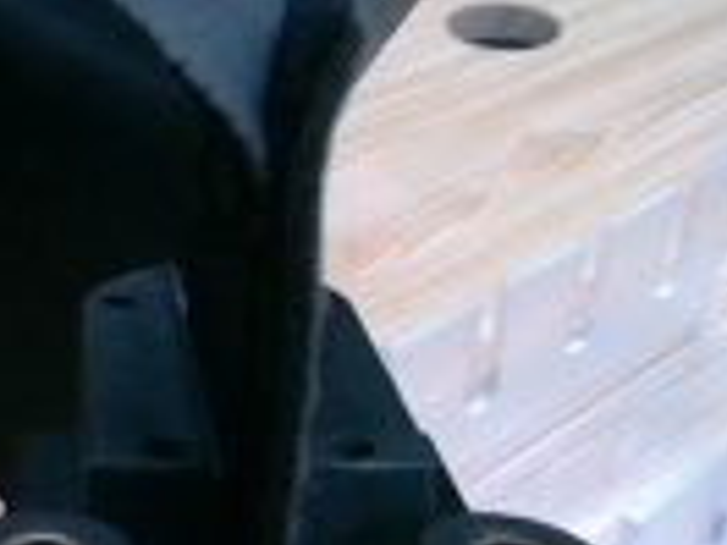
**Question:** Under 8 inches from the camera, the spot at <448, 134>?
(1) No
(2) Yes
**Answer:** (1) No

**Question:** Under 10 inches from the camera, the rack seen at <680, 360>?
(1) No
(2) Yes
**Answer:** (1) No

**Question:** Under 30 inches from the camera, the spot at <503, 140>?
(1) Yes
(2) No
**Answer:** (1) Yes

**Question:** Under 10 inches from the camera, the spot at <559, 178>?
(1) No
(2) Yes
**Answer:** (1) No

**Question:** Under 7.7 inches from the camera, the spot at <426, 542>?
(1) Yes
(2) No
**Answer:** (1) Yes

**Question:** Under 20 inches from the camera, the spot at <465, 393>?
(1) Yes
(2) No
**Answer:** (1) Yes

